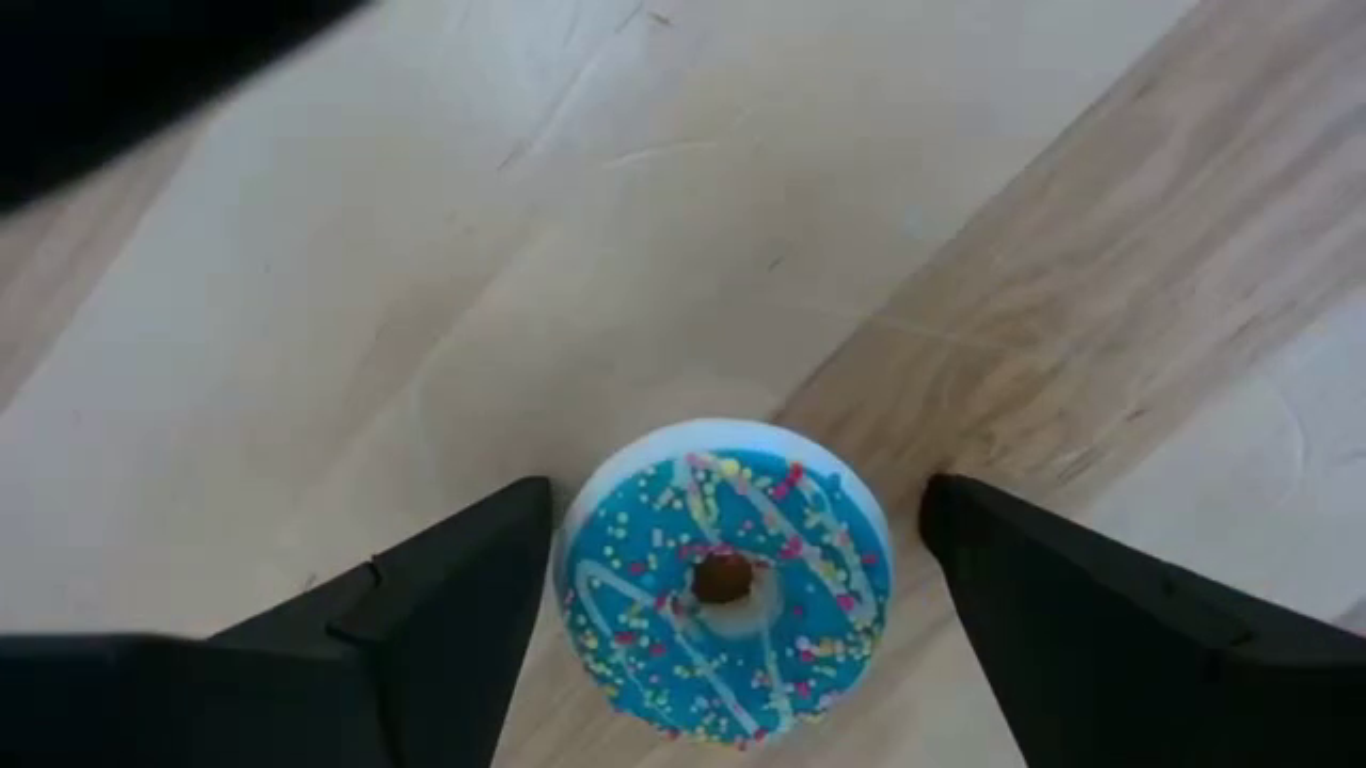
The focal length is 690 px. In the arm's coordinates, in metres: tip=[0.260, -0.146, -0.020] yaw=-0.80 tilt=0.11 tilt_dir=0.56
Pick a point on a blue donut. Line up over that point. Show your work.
Blue donut: at (722, 577)
Spot straight below the gripper: (752, 513)
Offset right in the image ≈ -0.006 m
Offset up in the image ≈ -0.001 m
Image right, in the arm's axes = (cos(yaw), sin(yaw)) = (cos(-0.80), sin(-0.80)) = (0.697, -0.717)
Image up, in the arm's axes = (-sin(yaw), cos(yaw)) = (0.717, 0.697)
Move = offset right · image right + offset up · image up = -0.006 · (0.697, -0.717) + (-0.001) · (0.717, 0.697) = (-0.005, 0.004) m
New position = tip + move = (0.260, -0.146) + (-0.005, 0.004) = (0.255, -0.142) m
Distance to move = √((-0.005)² + 0.004²) = 0.006 m
Lined up before the move (within 0.02 m)? 0.006 < 0.02, so yes
